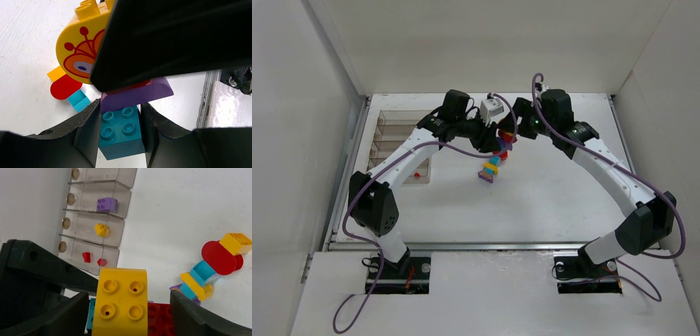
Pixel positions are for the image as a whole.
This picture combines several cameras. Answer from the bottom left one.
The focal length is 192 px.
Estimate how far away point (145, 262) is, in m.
0.46
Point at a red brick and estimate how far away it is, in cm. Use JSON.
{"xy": [161, 324], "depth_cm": 13.8}
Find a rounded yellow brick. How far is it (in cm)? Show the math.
Location: (120, 317)
Opposite edges: (94, 313), (147, 315)
Size in the image = sqrt((147 - 94)^2 + (315 - 313)^2) = 53 px
Real size: about 3.1 cm
Distance = focal length * real size / size in the image = 192 * 3.1 / 53 = 11.2 cm
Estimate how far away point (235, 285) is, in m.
0.34
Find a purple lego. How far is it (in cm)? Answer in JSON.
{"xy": [107, 203], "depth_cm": 49.3}
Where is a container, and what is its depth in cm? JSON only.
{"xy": [128, 174], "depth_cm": 47.4}
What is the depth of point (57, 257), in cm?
15.7
